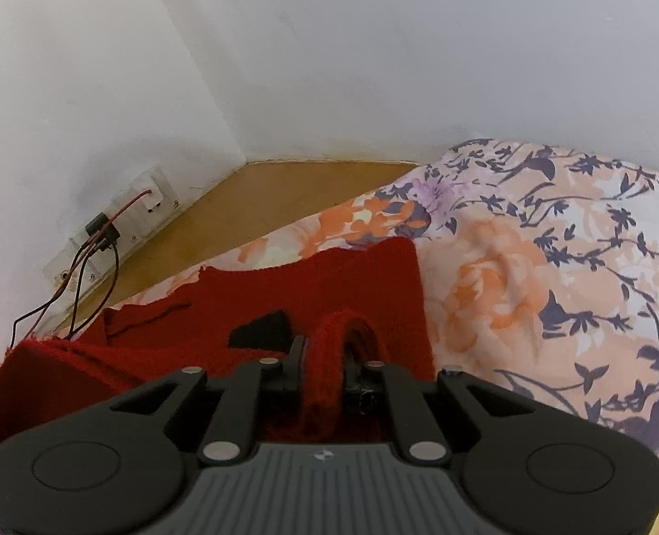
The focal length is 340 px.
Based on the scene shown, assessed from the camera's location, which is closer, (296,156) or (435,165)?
(435,165)

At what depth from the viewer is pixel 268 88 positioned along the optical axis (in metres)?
0.443

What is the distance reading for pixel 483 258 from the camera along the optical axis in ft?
0.683

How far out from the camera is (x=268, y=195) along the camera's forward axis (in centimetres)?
46.4

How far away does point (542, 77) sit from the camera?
0.677 feet

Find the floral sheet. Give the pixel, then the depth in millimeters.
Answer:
(560,277), 170 millimeters

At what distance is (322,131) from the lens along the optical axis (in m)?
0.438

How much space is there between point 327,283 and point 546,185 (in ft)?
0.563

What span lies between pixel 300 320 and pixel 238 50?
16.47 inches

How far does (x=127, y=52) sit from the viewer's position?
419 millimetres

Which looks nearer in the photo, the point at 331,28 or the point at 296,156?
the point at 331,28

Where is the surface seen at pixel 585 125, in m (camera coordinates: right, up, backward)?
(0.203, 0.111, -0.204)

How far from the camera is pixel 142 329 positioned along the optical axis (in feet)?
0.982

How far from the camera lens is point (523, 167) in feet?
0.755

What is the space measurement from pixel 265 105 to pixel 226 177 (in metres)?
0.180

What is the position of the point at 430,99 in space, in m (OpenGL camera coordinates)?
(0.097, 0.162, -0.299)

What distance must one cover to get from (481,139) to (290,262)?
0.653ft

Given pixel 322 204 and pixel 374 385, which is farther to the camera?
pixel 322 204
